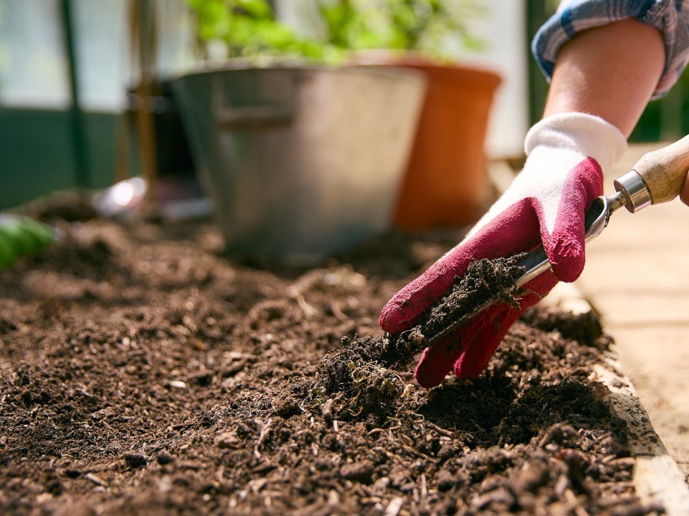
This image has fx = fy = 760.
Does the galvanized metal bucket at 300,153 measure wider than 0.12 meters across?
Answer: Yes.
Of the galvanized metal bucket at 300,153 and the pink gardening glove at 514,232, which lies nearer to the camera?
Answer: The pink gardening glove.
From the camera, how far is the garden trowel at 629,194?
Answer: Roughly 47.1 centimeters.
